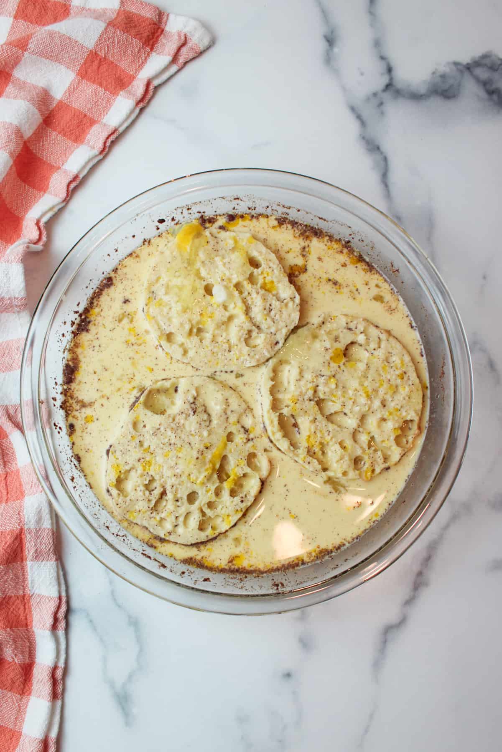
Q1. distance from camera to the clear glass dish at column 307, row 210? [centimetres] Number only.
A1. 49.7

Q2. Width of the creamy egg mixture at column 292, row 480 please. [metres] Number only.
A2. 0.195

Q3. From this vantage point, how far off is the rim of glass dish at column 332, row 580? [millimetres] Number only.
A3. 482

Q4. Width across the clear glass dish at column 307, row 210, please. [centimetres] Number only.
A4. 24.7

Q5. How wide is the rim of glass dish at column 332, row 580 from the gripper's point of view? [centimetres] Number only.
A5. 24.2

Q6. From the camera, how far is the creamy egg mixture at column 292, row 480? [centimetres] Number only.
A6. 46.4

